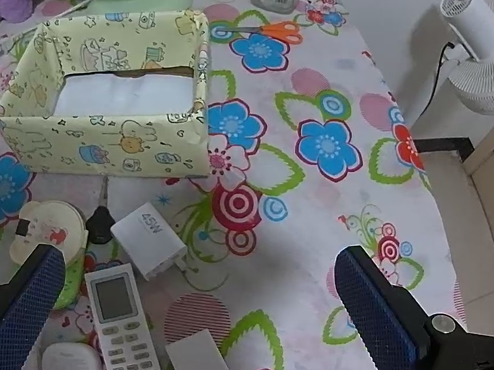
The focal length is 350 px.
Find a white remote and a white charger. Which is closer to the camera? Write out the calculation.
White remote: pixel (133, 368), depth ≈ 24.2 cm
White charger: pixel (145, 236), depth ≈ 30.2 cm
Comparison: 24.2 < 30.2
Closer to the camera: white remote
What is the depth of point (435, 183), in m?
1.172
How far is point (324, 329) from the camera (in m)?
0.274
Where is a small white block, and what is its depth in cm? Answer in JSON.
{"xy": [196, 360], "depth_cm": 24.3}
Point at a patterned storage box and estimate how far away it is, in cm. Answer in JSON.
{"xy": [120, 43], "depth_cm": 38.8}
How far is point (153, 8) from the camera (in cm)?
50.5
